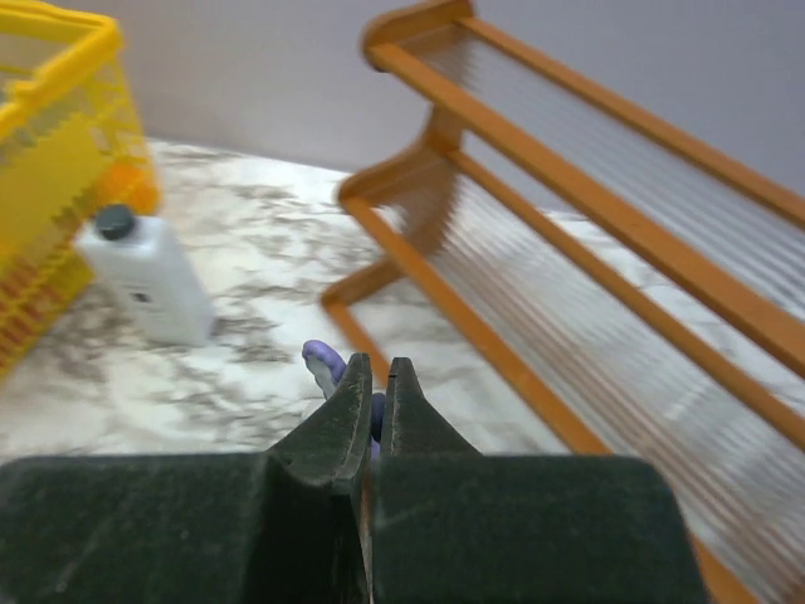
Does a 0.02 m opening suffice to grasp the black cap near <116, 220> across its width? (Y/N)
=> N
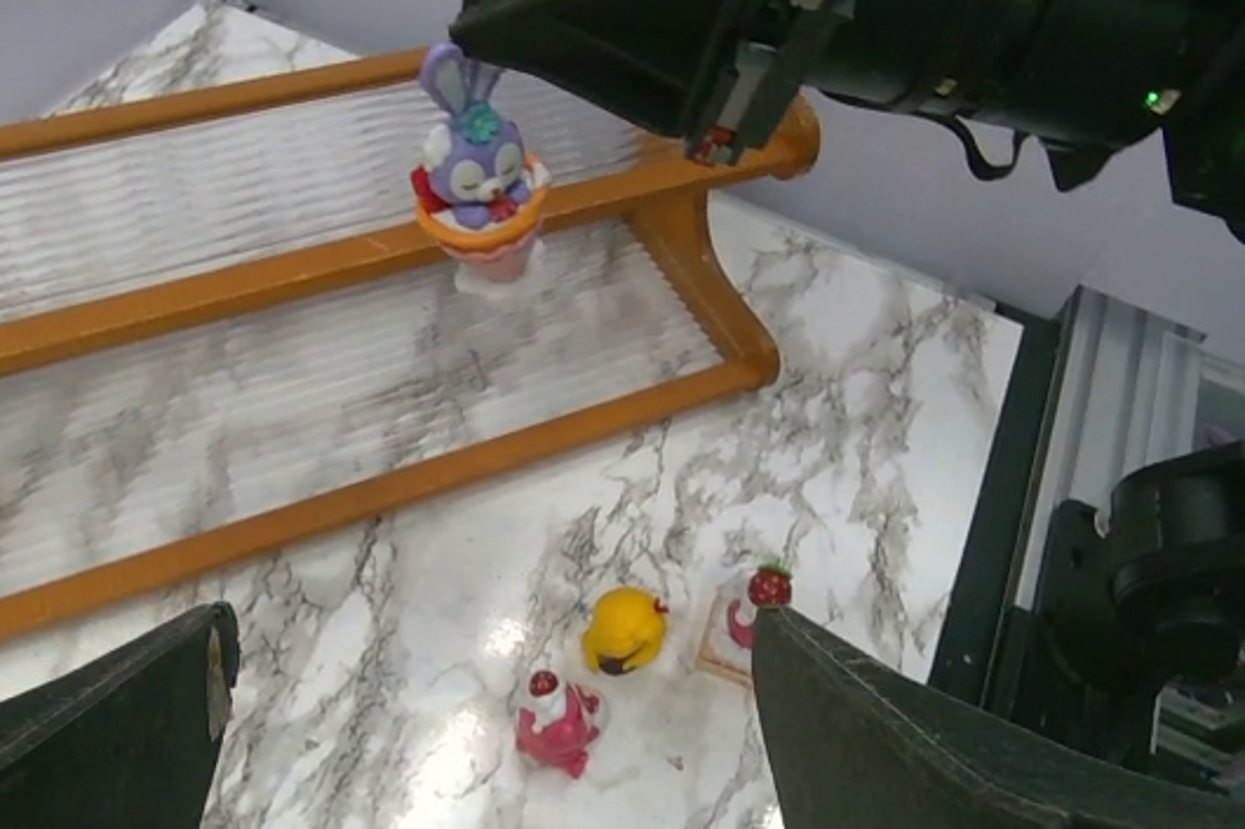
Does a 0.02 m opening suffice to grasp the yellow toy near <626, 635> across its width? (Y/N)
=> N
